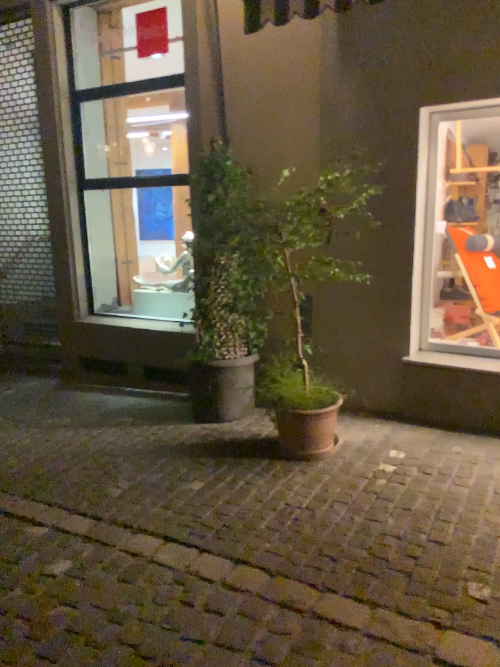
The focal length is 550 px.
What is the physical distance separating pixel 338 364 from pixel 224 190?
5.38 ft

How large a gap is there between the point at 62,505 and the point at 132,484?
1.38 feet

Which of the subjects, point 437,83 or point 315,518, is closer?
point 315,518

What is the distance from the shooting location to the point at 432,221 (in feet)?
13.3

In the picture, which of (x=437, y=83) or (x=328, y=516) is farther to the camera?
(x=437, y=83)

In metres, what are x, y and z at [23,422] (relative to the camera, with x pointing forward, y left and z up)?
(4.56, 1.88, -0.80)

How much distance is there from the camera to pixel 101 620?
2279 mm

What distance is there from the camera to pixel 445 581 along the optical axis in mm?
2375

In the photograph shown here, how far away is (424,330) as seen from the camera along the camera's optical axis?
414cm

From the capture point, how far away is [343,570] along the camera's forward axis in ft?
8.15

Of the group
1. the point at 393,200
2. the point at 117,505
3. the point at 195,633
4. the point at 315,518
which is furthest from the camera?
the point at 393,200

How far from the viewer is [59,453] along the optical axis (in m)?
3.94

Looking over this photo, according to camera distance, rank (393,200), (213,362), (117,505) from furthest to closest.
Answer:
(213,362) > (393,200) > (117,505)

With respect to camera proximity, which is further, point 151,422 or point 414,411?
point 151,422

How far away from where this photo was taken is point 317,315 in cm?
446

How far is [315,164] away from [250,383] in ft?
5.74

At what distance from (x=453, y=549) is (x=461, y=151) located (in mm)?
3079

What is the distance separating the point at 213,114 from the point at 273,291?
6.07ft

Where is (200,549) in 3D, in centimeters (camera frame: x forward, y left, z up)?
(271, 24, -111)

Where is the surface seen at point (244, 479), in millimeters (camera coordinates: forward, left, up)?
(3352, 25, -938)

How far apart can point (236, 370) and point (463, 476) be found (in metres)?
1.75

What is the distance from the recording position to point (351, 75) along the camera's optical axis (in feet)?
12.9

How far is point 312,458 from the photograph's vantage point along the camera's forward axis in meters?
3.56
